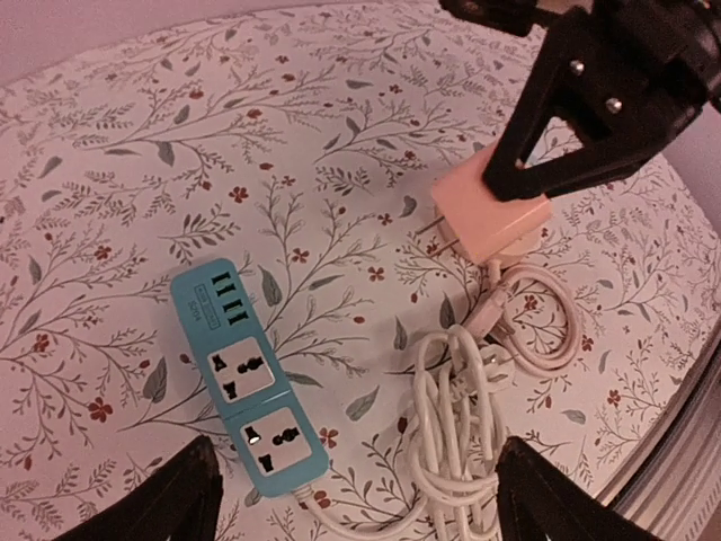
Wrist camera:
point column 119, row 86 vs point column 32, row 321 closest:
Point column 32, row 321.
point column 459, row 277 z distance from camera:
32.2 cm.
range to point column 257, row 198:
31.9 cm.
